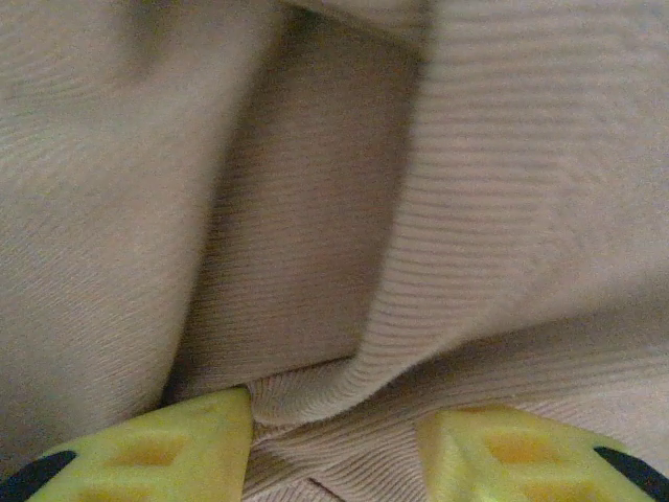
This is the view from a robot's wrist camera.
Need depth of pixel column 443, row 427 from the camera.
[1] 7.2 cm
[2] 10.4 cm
1
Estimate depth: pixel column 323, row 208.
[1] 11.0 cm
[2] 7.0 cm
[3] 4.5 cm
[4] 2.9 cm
2
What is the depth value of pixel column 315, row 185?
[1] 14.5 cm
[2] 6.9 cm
2
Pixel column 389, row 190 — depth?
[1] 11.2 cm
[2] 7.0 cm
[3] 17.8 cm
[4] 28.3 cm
2
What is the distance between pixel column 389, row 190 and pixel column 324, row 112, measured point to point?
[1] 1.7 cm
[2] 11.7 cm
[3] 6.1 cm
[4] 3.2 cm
1
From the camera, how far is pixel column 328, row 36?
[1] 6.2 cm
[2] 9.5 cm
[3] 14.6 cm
1
